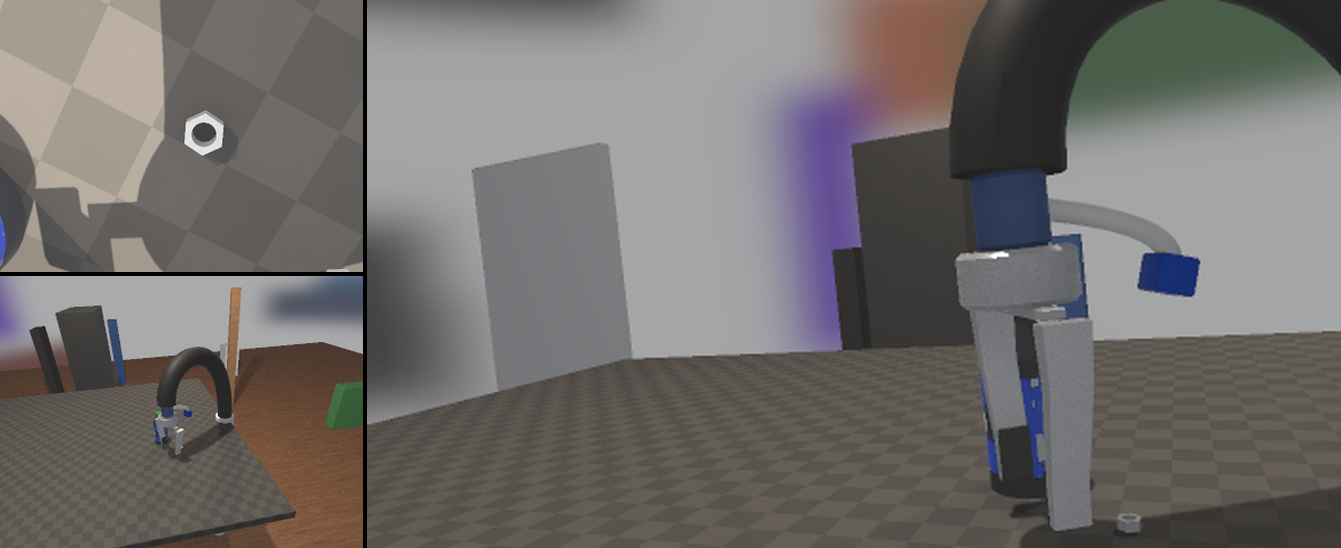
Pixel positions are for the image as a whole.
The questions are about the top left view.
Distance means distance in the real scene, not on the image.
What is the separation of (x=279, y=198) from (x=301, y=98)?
0.038 m

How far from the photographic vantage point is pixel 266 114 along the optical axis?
5.46 inches

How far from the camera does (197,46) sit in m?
0.135

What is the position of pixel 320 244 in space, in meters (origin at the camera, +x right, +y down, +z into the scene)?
(0.054, 0.042, 0.149)

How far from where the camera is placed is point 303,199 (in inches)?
5.71

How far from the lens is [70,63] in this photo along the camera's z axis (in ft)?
0.462

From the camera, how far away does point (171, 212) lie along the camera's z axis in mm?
151

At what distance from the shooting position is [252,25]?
132 mm

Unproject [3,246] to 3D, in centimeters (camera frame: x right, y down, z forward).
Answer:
(-6.0, 3.8, 14.1)

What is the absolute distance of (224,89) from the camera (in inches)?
5.43

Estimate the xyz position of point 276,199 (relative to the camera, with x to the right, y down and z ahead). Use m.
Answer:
(0.036, 0.024, 0.146)

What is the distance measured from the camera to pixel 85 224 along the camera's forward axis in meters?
0.155

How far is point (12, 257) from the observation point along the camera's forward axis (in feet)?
0.524
